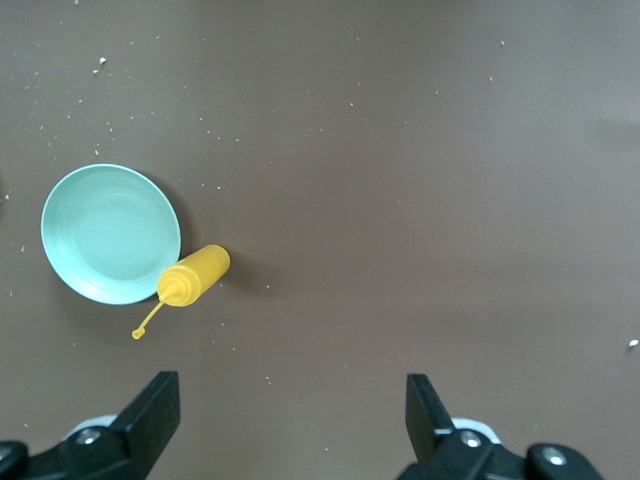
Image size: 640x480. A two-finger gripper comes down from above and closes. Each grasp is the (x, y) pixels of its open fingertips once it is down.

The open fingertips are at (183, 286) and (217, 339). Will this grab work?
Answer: No

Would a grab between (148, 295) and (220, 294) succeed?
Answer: Yes

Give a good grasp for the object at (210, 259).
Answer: [[163, 258], [202, 306]]

